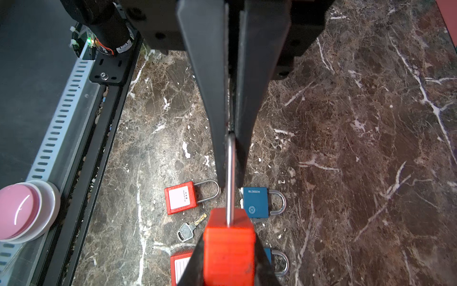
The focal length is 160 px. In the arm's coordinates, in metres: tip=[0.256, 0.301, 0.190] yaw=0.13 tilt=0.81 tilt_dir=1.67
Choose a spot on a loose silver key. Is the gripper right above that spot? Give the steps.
Loose silver key: at (189, 229)
Spot straight below the gripper: (224, 239)
Error right in the picture: about -0.050 m
Error up in the picture: about -0.014 m (measured parallel to the ground, though from here the point appears above the landing spot)
Picture right, in the arm's axes = (cos(yaw), sin(yaw)) = (cos(0.13), sin(0.13)) = (0.992, 0.130)
Picture up, in the arm's axes = (-sin(yaw), cos(yaw)) = (-0.130, 0.992)
Move = error right * picture right + error up * picture up = -0.050 * (0.992, 0.130) + (-0.014) * (-0.130, 0.992) = (-0.048, -0.020) m
Target = tip + move = (0.256, 0.301) + (-0.048, -0.020) = (0.208, 0.281) m
Length of the move = sqrt((-0.048)^2 + (-0.020)^2) = 0.052 m
Lined up (within 0.02 m)? 0.052 >= 0.02, so no
